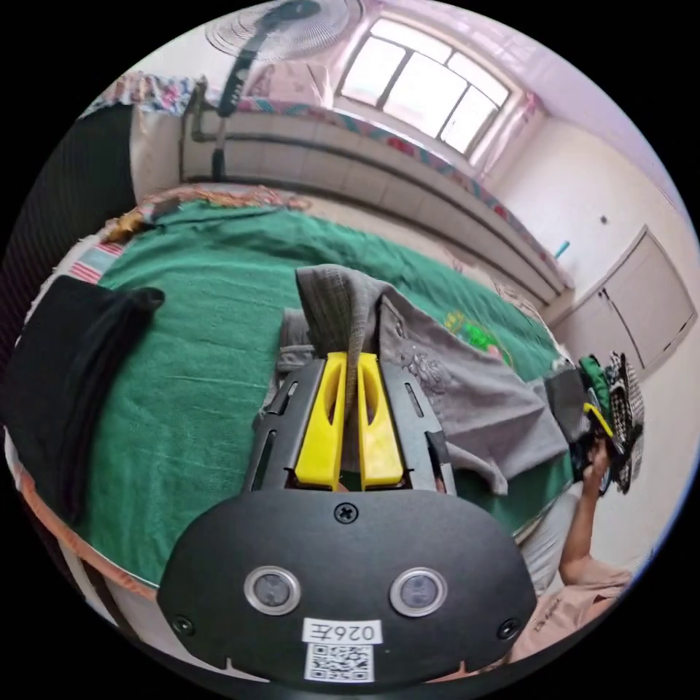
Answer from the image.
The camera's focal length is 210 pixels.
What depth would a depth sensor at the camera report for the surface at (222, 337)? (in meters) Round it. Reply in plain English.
Depth: 0.33 m.
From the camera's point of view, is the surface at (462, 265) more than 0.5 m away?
Yep.
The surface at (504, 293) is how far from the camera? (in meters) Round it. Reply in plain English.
1.04 m.
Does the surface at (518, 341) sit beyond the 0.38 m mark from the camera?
Yep.
